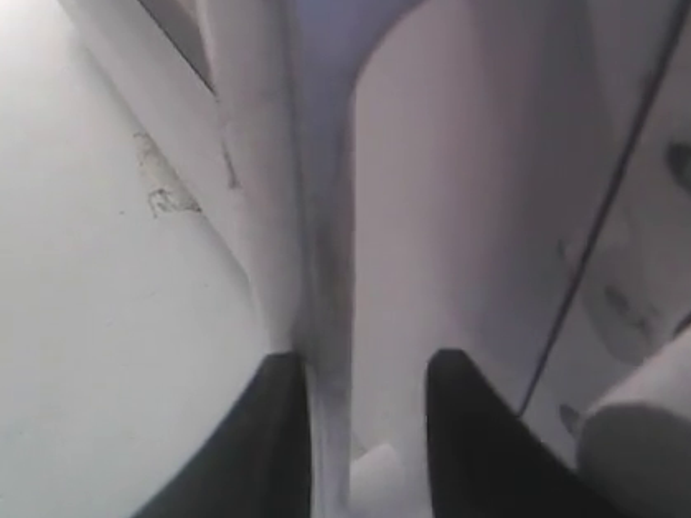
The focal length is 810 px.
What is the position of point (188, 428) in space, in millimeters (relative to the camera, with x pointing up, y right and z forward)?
(-58, -54, 287)

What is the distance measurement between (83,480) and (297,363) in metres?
0.191

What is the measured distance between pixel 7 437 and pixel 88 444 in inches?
1.07

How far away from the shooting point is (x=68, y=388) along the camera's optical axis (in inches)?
11.57

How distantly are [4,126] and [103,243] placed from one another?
0.083 meters

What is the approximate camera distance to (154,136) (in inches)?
13.63

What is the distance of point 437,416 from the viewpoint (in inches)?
3.88

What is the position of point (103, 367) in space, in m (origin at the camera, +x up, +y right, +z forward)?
(-0.039, -0.087, 0.299)

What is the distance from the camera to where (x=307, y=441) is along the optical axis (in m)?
0.117

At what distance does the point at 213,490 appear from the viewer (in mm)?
83

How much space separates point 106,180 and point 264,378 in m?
0.261

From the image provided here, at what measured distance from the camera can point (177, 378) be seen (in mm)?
298

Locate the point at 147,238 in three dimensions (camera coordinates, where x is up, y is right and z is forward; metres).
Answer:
(0.009, -0.080, 0.331)

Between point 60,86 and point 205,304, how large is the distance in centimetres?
14.1

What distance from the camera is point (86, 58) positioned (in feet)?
1.272

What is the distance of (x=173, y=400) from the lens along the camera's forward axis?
11.54 inches

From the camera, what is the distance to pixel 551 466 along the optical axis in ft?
0.272
